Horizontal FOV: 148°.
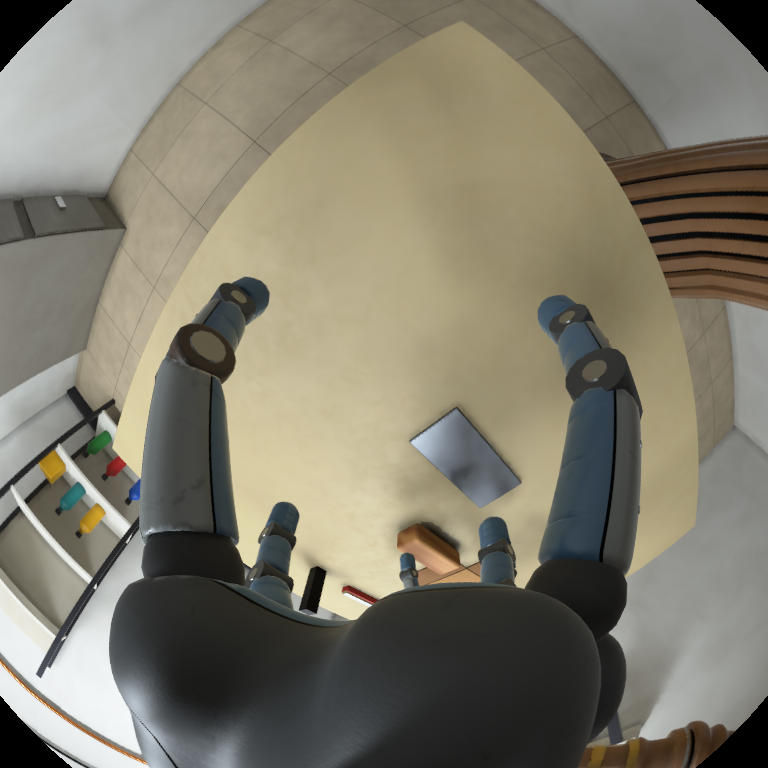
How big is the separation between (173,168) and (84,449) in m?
1.89

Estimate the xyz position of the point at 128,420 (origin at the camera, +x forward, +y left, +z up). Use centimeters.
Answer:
(43.3, 50.4, -7.2)

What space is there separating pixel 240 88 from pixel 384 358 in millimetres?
1441

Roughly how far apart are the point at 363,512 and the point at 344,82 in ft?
4.65

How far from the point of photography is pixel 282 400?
38.3 cm

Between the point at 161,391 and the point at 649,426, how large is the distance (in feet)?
1.94

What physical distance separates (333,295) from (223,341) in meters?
0.25

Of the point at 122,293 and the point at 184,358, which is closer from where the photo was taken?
the point at 184,358

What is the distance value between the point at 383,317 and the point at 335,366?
0.08 metres

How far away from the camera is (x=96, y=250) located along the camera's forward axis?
877 mm

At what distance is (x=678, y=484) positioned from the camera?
412 mm

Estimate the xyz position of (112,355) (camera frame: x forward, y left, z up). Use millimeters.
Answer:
(1292, 1673, 176)

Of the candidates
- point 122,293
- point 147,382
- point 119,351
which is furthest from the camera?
point 119,351

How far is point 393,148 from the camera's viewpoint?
0.25 meters

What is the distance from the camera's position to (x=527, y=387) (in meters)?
0.35

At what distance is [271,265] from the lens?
1.020 ft

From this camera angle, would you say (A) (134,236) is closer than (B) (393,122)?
No

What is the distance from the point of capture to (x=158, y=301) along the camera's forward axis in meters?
1.14

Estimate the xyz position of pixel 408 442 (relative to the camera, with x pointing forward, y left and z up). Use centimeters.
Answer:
(39.5, -3.3, -7.9)

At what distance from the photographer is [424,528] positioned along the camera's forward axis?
0.46m

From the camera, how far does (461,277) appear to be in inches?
11.96

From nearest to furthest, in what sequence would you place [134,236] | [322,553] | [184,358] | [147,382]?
1. [184,358]
2. [147,382]
3. [322,553]
4. [134,236]
